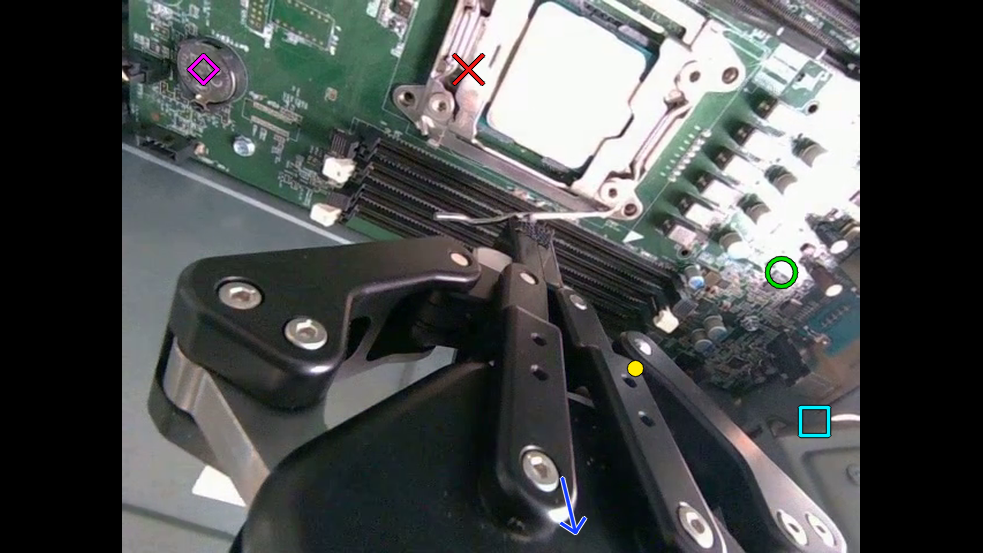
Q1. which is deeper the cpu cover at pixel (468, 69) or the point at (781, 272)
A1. point at (781, 272)

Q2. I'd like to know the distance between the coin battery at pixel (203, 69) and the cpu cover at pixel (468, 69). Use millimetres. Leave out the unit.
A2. 93

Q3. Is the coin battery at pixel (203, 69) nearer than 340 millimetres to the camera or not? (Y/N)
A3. Y.

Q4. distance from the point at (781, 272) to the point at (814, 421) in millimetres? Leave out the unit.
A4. 66

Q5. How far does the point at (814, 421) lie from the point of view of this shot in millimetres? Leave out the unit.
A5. 193

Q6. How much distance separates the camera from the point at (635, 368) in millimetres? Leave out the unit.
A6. 100

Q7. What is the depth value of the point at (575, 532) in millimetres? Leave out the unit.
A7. 64

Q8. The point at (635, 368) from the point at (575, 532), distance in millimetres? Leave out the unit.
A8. 44

